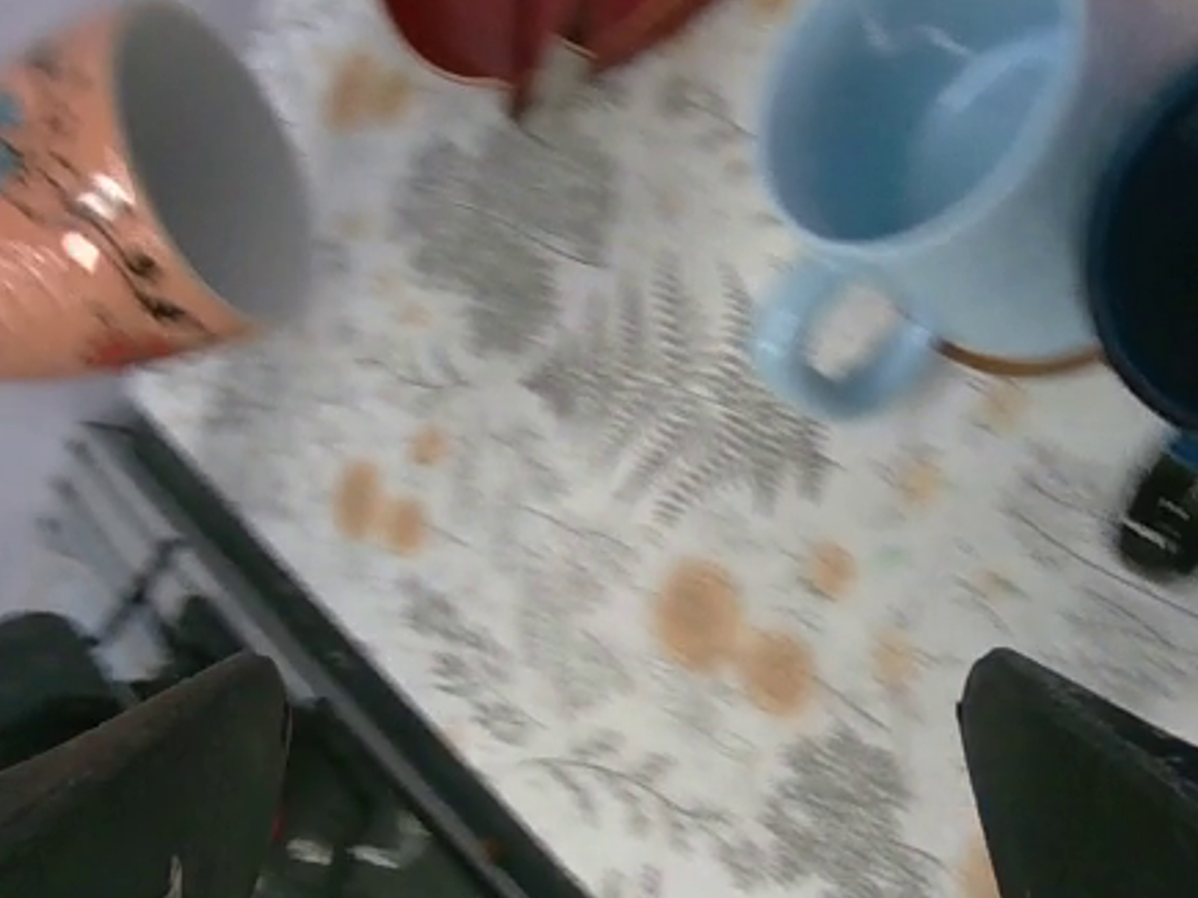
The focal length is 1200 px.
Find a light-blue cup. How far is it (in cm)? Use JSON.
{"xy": [973, 42], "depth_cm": 33.1}
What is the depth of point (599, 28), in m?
0.481
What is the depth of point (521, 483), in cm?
49.8
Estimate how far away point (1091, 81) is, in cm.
25.7
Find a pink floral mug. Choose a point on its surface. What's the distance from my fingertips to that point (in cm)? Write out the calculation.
Where the fingertips would meet: pixel (624, 670), depth ≈ 14.9 cm
Pink floral mug: pixel (89, 199), depth ≈ 24.7 cm
Ahead = object depth − fingertip depth = 24.7 − 14.9 = 9.8 cm
Right of the fingertips ≈ -11.2 cm
Down from the fingertips ≈ -8.6 cm
Straight-line distance = √(ahead² + right² + down²) = √(9.8² + (-11.2)² + (-8.6)²) = 17.2 cm
